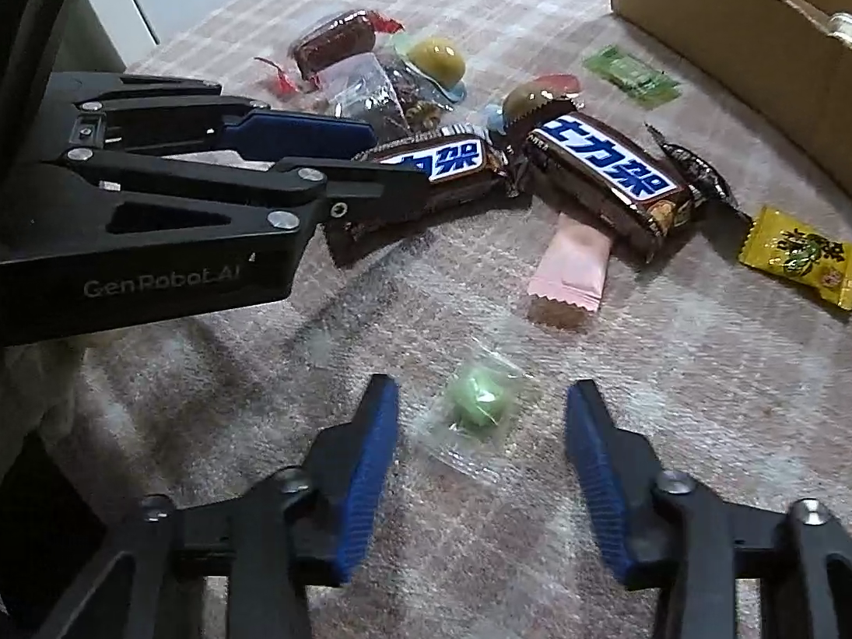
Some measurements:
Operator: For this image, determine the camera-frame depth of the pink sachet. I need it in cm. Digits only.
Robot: 15.2
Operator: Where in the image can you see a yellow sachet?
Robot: (804, 255)
